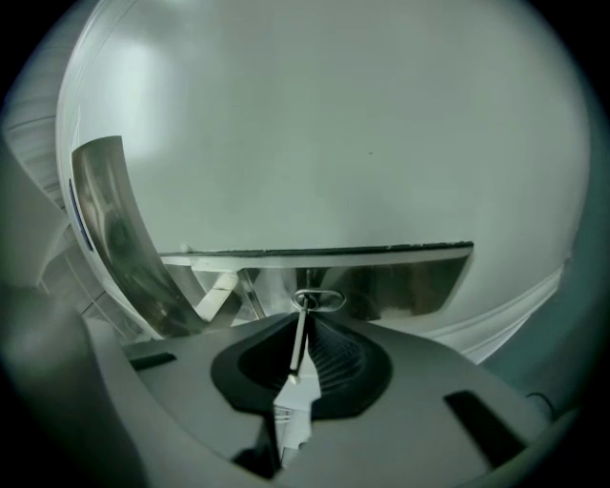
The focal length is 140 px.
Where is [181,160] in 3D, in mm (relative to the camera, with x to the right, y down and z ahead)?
(-96, -62, 81)

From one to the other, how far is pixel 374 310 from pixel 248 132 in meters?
0.155

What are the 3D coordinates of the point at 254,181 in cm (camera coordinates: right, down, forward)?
(-3.3, -3.8, 8.4)

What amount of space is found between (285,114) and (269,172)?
0.036 m

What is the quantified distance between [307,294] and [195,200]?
11.4cm

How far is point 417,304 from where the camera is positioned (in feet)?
0.317

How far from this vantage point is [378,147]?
67 mm

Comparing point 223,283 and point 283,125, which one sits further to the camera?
point 223,283

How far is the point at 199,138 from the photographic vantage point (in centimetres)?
7.4

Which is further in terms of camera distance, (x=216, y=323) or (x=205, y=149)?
(x=216, y=323)

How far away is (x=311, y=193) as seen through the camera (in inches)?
3.29

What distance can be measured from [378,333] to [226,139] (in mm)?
145

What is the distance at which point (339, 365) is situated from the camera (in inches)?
2.51

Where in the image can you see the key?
[297, 348]

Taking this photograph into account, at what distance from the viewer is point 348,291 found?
0.321ft

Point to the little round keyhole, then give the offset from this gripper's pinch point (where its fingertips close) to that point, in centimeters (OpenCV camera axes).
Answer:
[319, 300], offset (1.9, -0.3, 0.9)

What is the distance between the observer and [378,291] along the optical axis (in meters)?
0.094

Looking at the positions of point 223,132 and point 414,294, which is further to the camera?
point 414,294

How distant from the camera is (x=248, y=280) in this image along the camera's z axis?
103 mm
